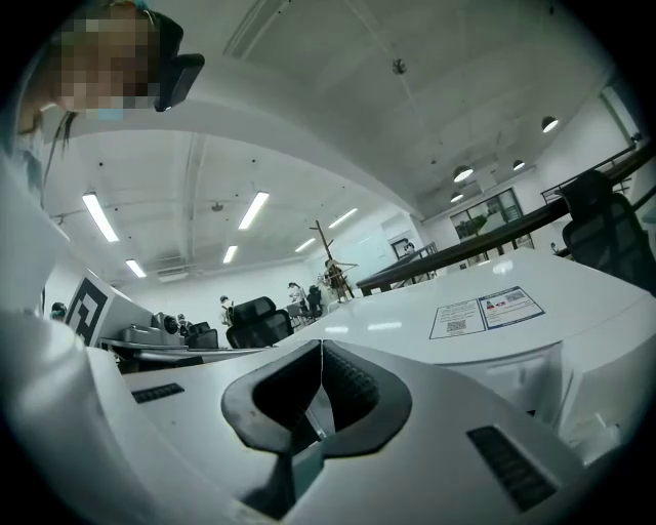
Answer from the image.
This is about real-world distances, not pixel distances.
the spot at pixel (288, 325) ↔ the spot at pixel (450, 384) distance:
4.6 ft
the spot at pixel (243, 172) vs the spot at pixel (373, 182) nearer:
the spot at pixel (373, 182)
camera proximity the spot at pixel (207, 238) vs the spot at pixel (314, 174):
the spot at pixel (314, 174)
